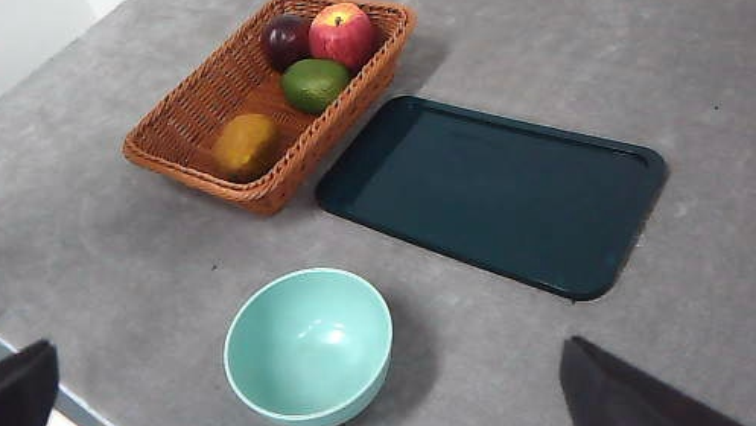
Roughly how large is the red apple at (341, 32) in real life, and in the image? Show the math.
True size ~ 6.8 cm
Opposite edges: (311, 22), (373, 44)
Size in the image = sqrt((373 - 311)**2 + (44 - 22)**2) = 66 px
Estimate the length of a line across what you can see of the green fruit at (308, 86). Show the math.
True size ~ 6.1 cm
Opposite edges: (291, 104), (334, 61)
Size in the image = sqrt((334 - 291)**2 + (104 - 61)**2) = 61 px
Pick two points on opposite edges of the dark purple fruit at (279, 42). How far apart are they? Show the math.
True size ~ 5.1 cm
Opposite edges: (262, 42), (308, 42)
Size in the image = 308 - 262 = 46 px
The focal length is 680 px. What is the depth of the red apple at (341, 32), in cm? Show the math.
Depth = focal length * true size / size in the image = 680 * 6.8 / 66 = 70.1 cm
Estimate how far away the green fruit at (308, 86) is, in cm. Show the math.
Depth = focal length * true size / size in the image = 680 * 6.1 / 61 = 68.0 cm
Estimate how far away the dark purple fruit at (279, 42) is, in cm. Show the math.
Depth = focal length * true size / size in the image = 680 * 5.1 / 46 = 75.4 cm
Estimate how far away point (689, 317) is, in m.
0.47
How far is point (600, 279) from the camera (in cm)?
50.6
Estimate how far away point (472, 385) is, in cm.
48.0
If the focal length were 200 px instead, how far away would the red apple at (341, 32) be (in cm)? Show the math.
Depth = focal length * true size / size in the image = 200 * 6.8 / 66 = 20.6 cm
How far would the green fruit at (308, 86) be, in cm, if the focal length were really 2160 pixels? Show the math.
Depth = focal length * true size / size in the image = 2160 * 6.1 / 61 = 216.0 cm
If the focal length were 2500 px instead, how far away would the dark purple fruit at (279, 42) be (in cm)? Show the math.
Depth = focal length * true size / size in the image = 2500 * 5.1 / 46 = 277.2 cm
